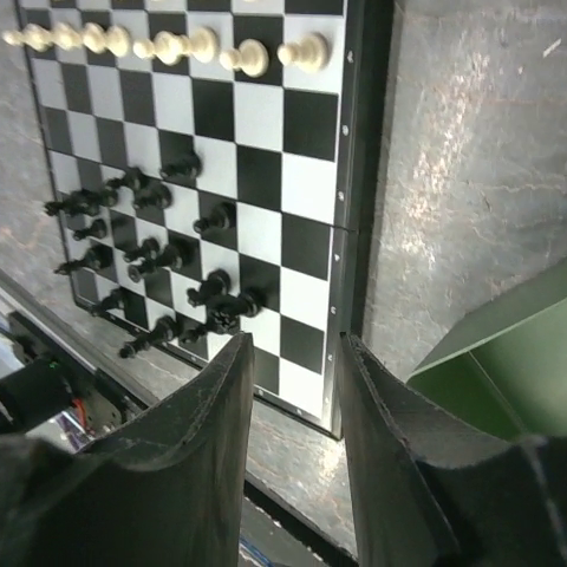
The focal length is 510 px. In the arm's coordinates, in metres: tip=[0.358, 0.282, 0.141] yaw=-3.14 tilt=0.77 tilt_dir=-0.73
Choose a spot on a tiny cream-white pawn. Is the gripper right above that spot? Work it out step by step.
Tiny cream-white pawn: at (246, 59)
Where the gripper would land: (450, 237)
Error right in the picture ≈ -0.102 m
Error up in the picture ≈ 0.079 m
Picture right, in the arm's axes = (cos(yaw), sin(yaw)) = (cos(-3.14), sin(-3.14)) = (-1.000, -0.002)
Picture up, in the arm's axes = (-sin(yaw), cos(yaw)) = (0.002, -1.000)
Move = error right * picture right + error up * picture up = -0.102 * (-1.000, -0.002) + 0.079 * (0.002, -1.000) = (0.102, -0.079) m
New position = tip + move = (0.358, 0.282) + (0.102, -0.079) = (0.460, 0.203) m
Length of the move = sqrt(0.102^2 + (-0.079)^2) = 0.129 m
Lined up (within 0.02 m)? 0.129 >= 0.02, so no
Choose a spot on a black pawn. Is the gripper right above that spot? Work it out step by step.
Black pawn: at (217, 221)
Where the gripper would land: (450, 237)
Error right in the picture ≈ -0.131 m
Error up in the picture ≈ -0.007 m (measured parallel to the ground, though from here the point appears above the landing spot)
Picture right, in the arm's axes = (cos(yaw), sin(yaw)) = (cos(-3.14), sin(-3.14)) = (-1.000, -0.002)
Picture up, in the arm's axes = (-sin(yaw), cos(yaw)) = (0.002, -1.000)
Move = error right * picture right + error up * picture up = -0.131 * (-1.000, -0.002) + (-0.007) * (0.002, -1.000) = (0.131, 0.007) m
New position = tip + move = (0.358, 0.282) + (0.131, 0.007) = (0.489, 0.289) m
Length of the move = sqrt(0.131^2 + 0.007^2) = 0.131 m
Lined up (within 0.02 m)? 0.131 >= 0.02, so no
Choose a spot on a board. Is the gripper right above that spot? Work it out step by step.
Board: at (280, 129)
Where the gripper would land: (450, 237)
Error right in the picture ≈ -0.087 m
Error up in the picture ≈ 0.047 m
Picture right, in the arm's axes = (cos(yaw), sin(yaw)) = (cos(-3.14), sin(-3.14)) = (-1.000, -0.002)
Picture up, in the arm's axes = (-sin(yaw), cos(yaw)) = (0.002, -1.000)
Move = error right * picture right + error up * picture up = -0.087 * (-1.000, -0.002) + 0.047 * (0.002, -1.000) = (0.087, -0.047) m
New position = tip + move = (0.358, 0.282) + (0.087, -0.047) = (0.445, 0.235) m
Length of the move = sqrt(0.087^2 + (-0.047)^2) = 0.099 m
Lined up (within 0.02 m)? 0.099 >= 0.02, so no
